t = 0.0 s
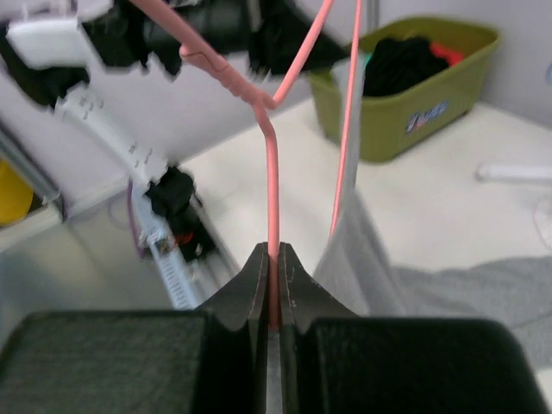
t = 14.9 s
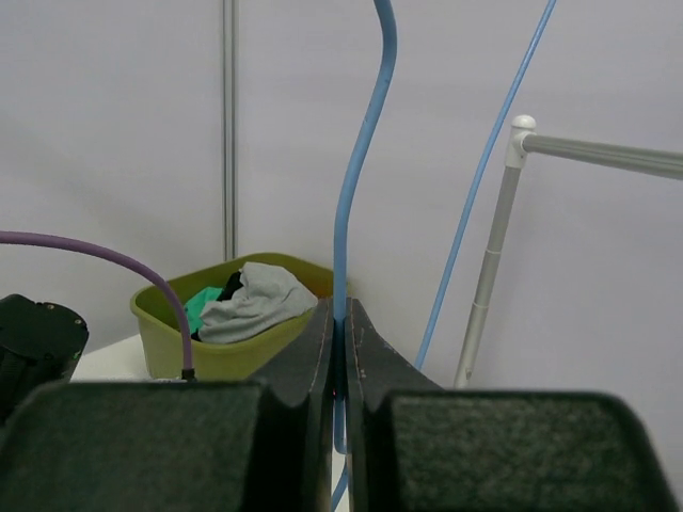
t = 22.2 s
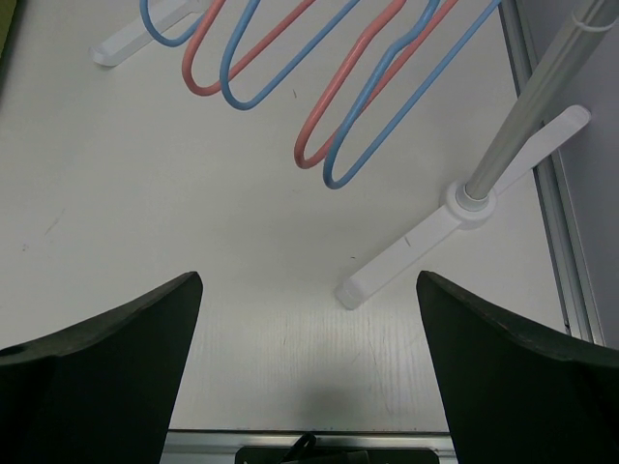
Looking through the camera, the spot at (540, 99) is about 26.3 centimeters away.
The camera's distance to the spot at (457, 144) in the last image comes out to 47.6 centimeters.
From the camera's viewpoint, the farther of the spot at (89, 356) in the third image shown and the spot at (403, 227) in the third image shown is the spot at (403, 227) in the third image shown.
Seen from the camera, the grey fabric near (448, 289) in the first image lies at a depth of 51.4 centimeters.
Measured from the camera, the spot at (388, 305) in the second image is 87.4 centimeters away.
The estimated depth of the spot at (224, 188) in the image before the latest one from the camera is 106.4 centimeters.
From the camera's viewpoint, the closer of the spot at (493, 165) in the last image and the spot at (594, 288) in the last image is the spot at (493, 165) in the last image.
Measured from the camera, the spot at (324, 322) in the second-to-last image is 11.9 centimeters away.
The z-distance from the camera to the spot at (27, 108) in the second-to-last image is 69.0 centimeters.
